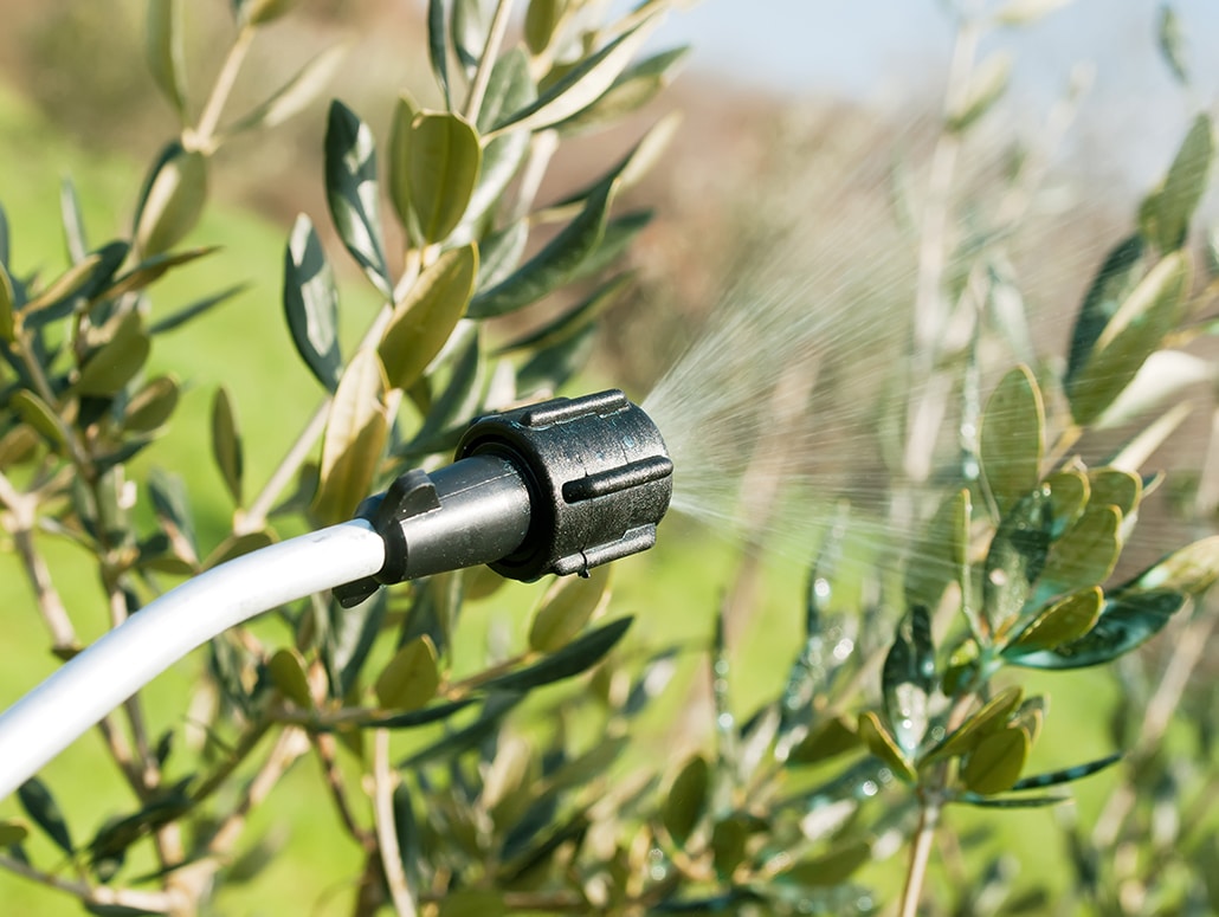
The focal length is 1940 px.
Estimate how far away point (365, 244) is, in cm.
40.9
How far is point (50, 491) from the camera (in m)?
0.498
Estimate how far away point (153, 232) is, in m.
0.463
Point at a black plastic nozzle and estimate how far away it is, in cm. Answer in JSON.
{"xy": [527, 496], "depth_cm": 34.0}
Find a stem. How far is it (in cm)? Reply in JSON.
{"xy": [301, 445], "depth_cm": 43.7}
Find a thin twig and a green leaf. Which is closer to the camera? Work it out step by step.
Thin twig: at (220, 92), depth ≈ 46.0 cm
Green leaf: at (355, 193), depth ≈ 40.6 cm
Depths: 40.6 < 46.0
Closer: green leaf
